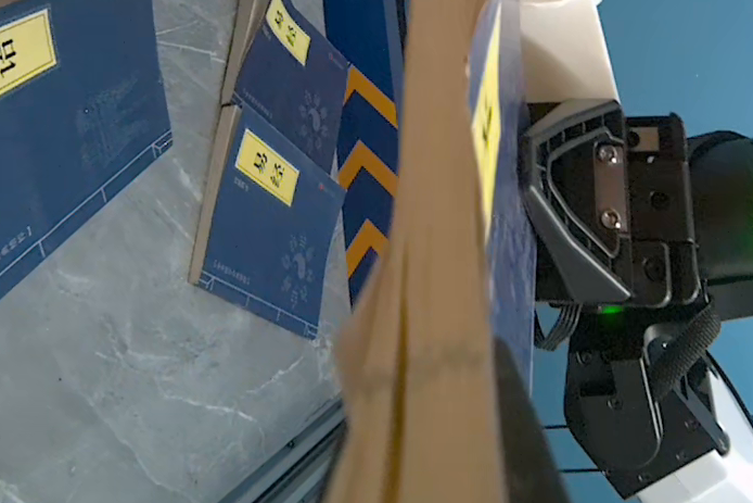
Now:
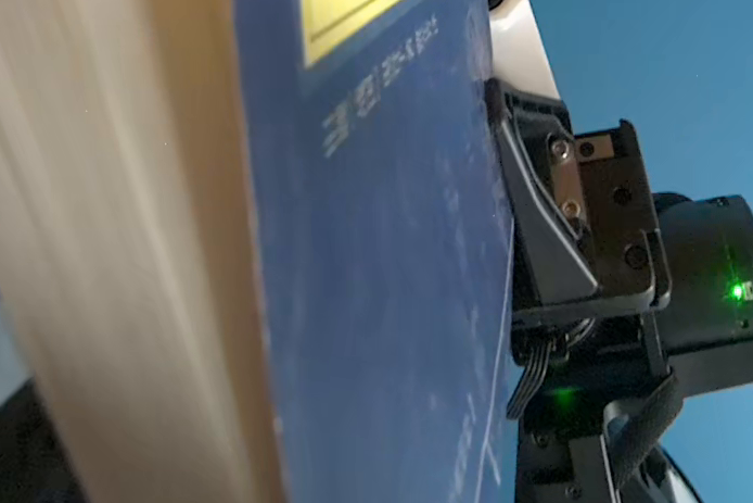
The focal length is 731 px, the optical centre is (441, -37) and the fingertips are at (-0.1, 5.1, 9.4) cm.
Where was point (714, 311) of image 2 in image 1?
[752, 250]
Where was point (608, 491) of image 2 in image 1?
[647, 403]
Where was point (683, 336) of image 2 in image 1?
[721, 269]
